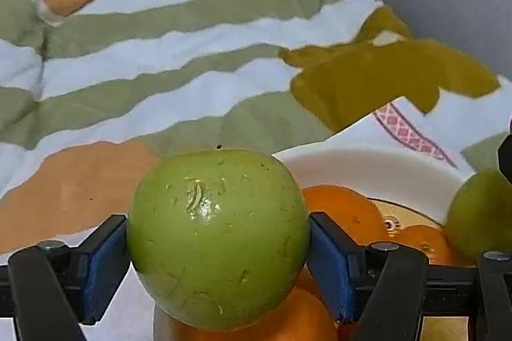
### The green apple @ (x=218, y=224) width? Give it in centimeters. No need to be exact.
5 centimeters or so.

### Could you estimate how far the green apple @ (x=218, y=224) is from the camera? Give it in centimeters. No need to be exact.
About 12 centimeters.

